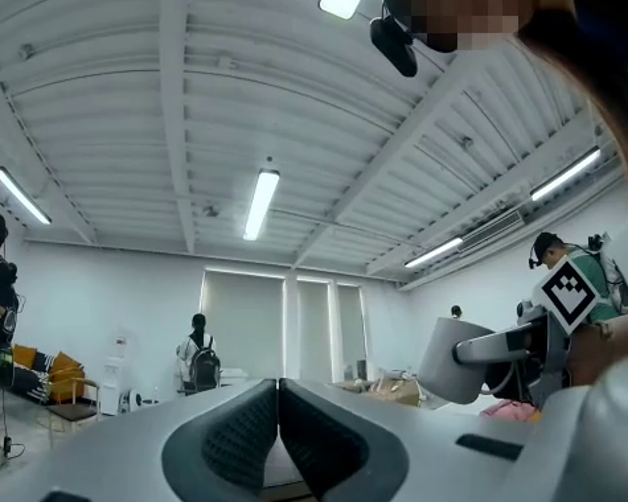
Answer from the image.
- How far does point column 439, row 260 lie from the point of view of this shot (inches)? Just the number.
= 190.7
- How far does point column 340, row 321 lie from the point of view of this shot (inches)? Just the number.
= 167.3
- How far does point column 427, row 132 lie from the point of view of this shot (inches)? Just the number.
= 77.2
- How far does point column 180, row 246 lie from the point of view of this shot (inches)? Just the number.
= 128.3
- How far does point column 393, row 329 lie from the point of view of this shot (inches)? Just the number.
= 192.2
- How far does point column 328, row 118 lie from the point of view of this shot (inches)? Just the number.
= 71.1
